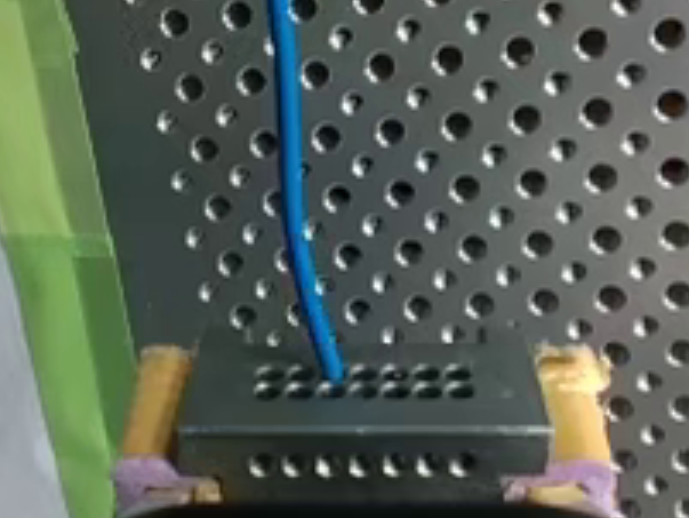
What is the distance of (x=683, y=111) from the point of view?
0.949ft

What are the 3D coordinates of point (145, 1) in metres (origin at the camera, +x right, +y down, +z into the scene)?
(-0.059, -0.076, 0.305)

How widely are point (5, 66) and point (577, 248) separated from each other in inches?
7.35

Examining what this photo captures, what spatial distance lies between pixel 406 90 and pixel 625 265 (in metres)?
0.085

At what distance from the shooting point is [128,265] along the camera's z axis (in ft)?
1.142

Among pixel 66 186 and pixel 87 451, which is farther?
pixel 87 451

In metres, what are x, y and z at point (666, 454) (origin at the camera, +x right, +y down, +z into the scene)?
(0.105, 0.064, 0.338)

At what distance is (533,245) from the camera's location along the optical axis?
322 millimetres

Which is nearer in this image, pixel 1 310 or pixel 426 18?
pixel 426 18

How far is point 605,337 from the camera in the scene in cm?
32.4

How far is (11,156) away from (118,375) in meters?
0.086

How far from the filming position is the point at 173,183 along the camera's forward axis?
13.03 inches

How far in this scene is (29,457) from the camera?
0.400 m

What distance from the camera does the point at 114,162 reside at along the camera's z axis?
0.332 meters

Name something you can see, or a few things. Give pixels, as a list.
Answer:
- dark perforated connector block (365,416)
- blue cable (282,87)

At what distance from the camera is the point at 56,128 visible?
1.086 feet

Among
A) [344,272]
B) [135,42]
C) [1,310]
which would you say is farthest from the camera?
[1,310]

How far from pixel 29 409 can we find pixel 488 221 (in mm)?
191
